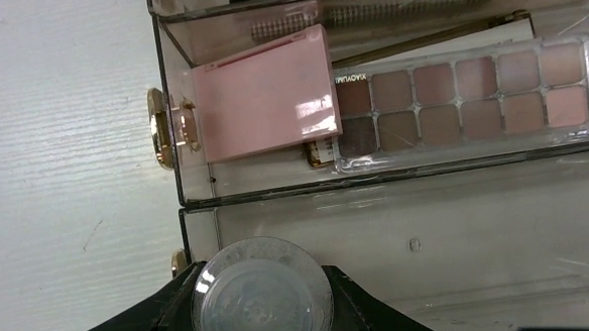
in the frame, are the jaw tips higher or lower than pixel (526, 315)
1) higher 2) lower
1)

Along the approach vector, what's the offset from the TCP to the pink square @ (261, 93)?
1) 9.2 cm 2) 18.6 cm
1)

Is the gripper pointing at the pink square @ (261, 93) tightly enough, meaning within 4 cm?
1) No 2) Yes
2)

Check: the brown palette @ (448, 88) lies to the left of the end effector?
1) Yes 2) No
2)

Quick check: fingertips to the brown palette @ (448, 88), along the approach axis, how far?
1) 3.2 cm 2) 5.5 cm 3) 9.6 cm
3)

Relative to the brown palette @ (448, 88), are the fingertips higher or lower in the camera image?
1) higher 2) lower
2)

